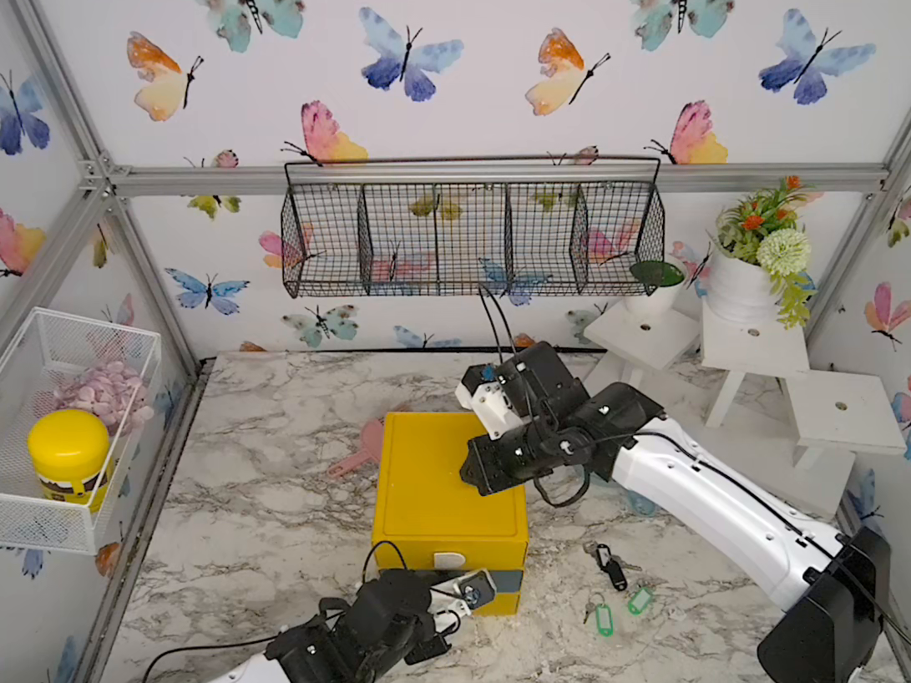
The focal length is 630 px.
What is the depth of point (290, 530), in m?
1.009
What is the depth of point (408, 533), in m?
0.749
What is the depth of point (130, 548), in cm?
103.8
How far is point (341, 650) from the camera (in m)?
0.622
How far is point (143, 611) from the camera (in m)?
0.922
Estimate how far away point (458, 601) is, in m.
0.684
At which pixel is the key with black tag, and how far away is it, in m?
(615, 569), 0.960 m
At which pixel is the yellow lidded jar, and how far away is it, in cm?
(70, 451), 64.2 cm
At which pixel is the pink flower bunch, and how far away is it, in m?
(113, 392), 0.704 m
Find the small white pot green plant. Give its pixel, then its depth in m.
(655, 281), 1.036 m
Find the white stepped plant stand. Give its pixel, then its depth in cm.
(733, 350), 94.0 cm
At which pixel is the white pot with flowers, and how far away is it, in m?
(760, 270), 0.866 m
